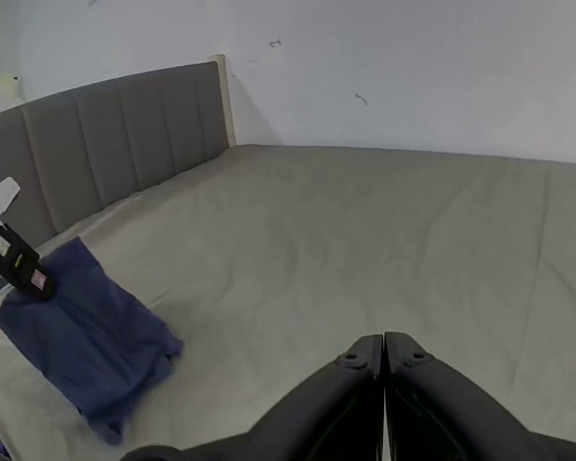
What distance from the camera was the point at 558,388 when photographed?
23.2 centimetres

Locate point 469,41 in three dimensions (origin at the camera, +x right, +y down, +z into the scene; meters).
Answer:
(0.513, -0.572, 0.761)

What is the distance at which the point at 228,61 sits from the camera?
125.0 cm

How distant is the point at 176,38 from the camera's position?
4.411 ft

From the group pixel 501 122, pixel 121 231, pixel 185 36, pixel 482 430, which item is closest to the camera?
pixel 482 430

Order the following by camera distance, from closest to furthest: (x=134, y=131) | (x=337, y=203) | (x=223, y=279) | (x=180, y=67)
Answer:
(x=223, y=279)
(x=337, y=203)
(x=134, y=131)
(x=180, y=67)

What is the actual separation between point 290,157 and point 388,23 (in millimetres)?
549

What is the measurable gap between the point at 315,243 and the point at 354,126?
671 millimetres

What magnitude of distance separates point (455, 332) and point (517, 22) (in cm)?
91.4

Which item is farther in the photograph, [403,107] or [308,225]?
[403,107]

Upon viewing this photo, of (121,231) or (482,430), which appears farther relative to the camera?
(121,231)

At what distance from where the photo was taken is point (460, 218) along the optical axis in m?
0.563

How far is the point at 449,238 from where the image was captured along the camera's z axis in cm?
51.6

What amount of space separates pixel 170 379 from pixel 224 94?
3.871ft

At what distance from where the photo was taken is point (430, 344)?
0.340 m

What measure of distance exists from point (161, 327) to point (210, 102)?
1036mm

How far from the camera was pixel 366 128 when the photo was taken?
107.8 cm

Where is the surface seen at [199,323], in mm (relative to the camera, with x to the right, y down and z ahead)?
(-129, 129, 449)

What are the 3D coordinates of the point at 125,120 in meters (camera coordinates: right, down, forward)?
(-0.528, -0.317, 0.939)

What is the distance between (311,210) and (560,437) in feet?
1.947

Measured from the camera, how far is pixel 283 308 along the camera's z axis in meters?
0.449

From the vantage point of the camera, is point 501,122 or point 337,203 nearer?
point 337,203

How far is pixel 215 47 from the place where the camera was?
4.108 ft
